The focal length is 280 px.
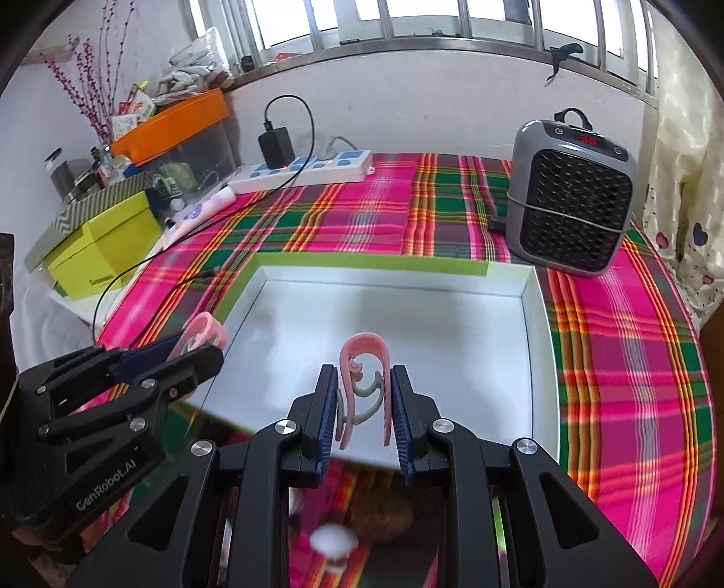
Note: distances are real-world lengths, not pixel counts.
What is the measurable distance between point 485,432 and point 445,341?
7.2 cm

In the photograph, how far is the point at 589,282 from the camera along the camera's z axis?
200 mm

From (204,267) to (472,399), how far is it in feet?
1.046

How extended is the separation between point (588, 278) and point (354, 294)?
0.755 ft

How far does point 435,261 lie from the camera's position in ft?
0.654

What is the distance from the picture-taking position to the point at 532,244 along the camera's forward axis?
204 millimetres

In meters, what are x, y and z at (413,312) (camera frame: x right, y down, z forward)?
(0.041, 0.007, 0.212)

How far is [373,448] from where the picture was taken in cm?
15.3

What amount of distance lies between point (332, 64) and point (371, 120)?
0.143 meters

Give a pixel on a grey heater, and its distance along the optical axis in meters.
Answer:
(568, 199), 0.160 meters

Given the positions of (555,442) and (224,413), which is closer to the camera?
(555,442)

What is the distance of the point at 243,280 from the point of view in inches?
9.06

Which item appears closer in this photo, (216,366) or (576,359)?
(216,366)

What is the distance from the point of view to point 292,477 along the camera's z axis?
66mm

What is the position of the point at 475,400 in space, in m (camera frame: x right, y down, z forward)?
(0.074, 0.062, 0.160)

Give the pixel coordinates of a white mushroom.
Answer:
(333, 543)

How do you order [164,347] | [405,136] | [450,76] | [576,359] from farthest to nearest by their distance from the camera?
[405,136]
[450,76]
[576,359]
[164,347]

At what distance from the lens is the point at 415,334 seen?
20.0 cm

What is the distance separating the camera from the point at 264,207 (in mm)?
380
